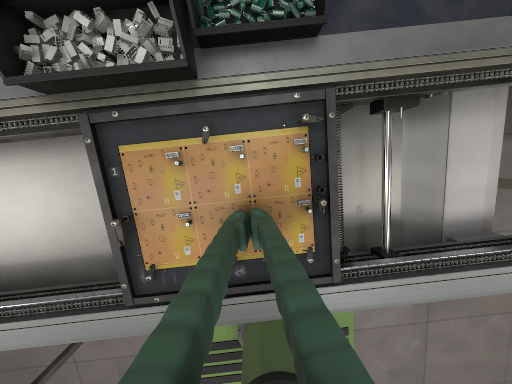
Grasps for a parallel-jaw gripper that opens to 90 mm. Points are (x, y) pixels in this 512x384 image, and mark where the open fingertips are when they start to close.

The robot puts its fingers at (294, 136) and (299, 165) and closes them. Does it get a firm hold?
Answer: No

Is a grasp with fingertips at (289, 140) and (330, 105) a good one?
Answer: Yes

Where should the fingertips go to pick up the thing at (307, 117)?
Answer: [[306, 134], [311, 107]]

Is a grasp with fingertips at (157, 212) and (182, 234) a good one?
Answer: No

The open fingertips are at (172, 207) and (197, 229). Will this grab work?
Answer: Yes

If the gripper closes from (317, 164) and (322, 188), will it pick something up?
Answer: No

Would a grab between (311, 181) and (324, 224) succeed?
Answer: Yes

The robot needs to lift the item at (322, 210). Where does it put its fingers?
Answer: [[312, 186], [324, 219]]

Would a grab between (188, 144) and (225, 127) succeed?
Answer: Yes

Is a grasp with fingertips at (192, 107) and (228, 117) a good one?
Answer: No

